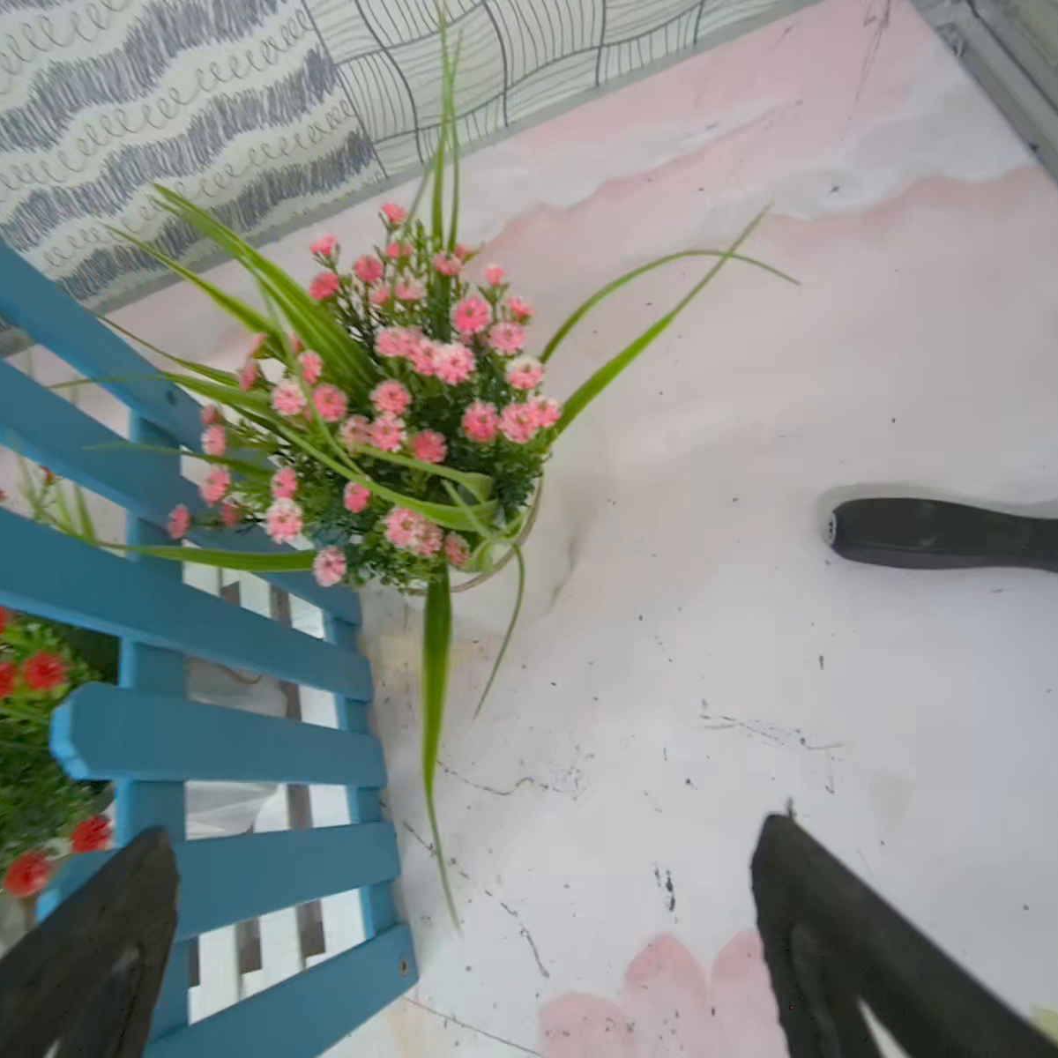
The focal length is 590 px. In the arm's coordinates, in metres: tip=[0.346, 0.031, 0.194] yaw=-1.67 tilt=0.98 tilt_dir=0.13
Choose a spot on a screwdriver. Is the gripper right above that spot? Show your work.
Screwdriver: pixel (975, 537)
Spot straight below the gripper: (596, 851)
Offset right in the image: about 0.153 m
Offset up in the image: about 0.099 m
Image right, in the arm's axes = (cos(yaw), sin(yaw)) = (cos(-1.67), sin(-1.67)) = (-0.099, -0.995)
Image up, in the arm's axes = (-sin(yaw), cos(yaw)) = (0.995, -0.099)
Move = offset right * image right + offset up * image up = 0.153 * (-0.099, -0.995) + 0.099 * (0.995, -0.099) = (0.083, -0.162) m
Goal = tip + move = (0.346, 0.031) + (0.083, -0.162) = (0.429, -0.131) m
Length of the move = sqrt(0.083^2 + (-0.162)^2) = 0.182 m
Lined up (within 0.02 m)? 0.182 >= 0.02, so no
